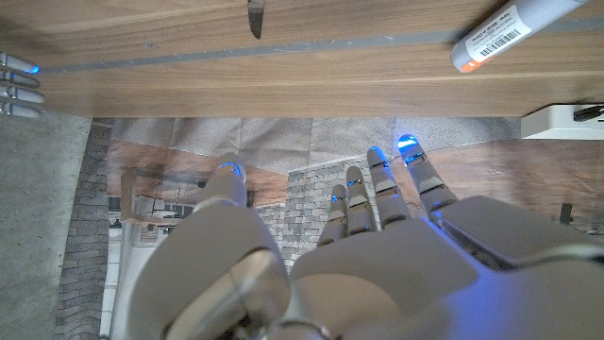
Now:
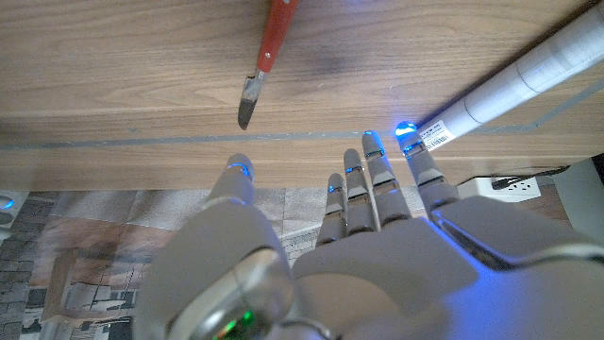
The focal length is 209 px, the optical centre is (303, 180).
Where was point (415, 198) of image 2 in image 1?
[463, 132]
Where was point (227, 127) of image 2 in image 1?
[241, 37]
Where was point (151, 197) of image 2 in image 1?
[187, 125]
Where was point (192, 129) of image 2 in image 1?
[206, 41]
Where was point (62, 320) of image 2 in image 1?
[134, 222]
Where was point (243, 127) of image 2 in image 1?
[257, 36]
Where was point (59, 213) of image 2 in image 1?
[117, 137]
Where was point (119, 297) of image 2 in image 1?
[171, 209]
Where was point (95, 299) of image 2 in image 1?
[154, 209]
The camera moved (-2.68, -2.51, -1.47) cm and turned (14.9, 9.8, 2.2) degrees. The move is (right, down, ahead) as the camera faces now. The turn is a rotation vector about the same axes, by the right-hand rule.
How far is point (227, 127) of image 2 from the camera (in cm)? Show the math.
In image 1: (241, 37)
Lens distortion: small, but non-square pixels can throw off triangulation
Depth by eye ≈ 31.9 cm
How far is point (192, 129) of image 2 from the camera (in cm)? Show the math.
In image 1: (206, 41)
Lens distortion: small, but non-square pixels can throw off triangulation
Depth by eye ≈ 32.4 cm
